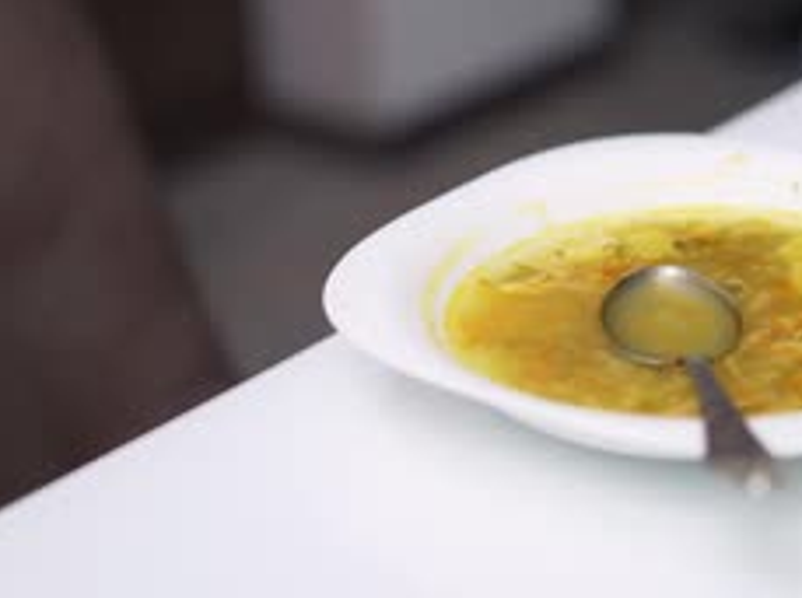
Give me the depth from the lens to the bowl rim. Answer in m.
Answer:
0.968 m
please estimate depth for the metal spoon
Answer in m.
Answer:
0.864 m
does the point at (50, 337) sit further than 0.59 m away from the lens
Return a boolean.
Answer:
true
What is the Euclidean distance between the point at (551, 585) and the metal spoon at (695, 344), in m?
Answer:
0.098 m
